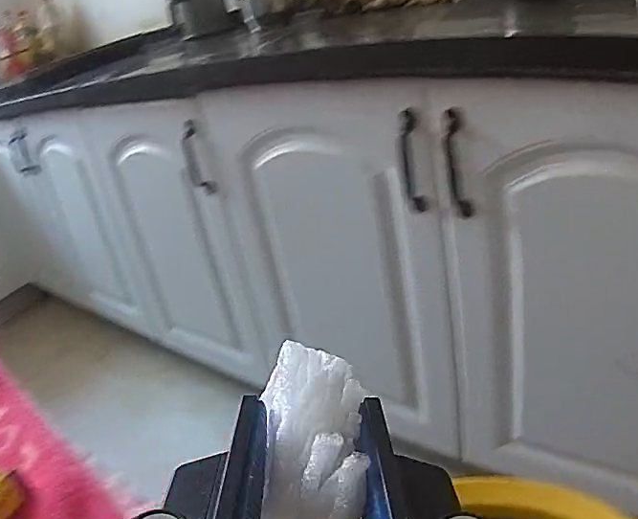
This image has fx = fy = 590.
Of pixel (312, 102) and pixel (156, 209), the one in front from the camera's view is pixel (312, 102).
The straight-line distance between pixel (312, 102) and pixel (33, 487) is 0.55m.
The distance separating pixel (98, 89) and pixel (156, 209) is roughly 0.26m.
Straight-line distance, pixel (335, 190) to pixel (223, 511): 0.71m.
Along the camera's viewing axis, pixel (33, 487) is 0.35m out.
